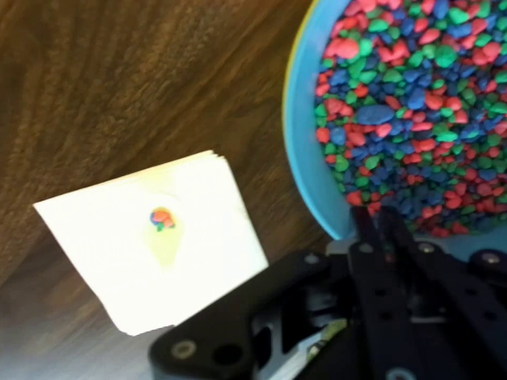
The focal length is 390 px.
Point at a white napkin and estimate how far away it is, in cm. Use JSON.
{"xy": [157, 273], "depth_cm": 27.9}
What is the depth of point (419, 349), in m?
0.076
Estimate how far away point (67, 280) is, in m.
0.276
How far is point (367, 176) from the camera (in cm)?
20.8
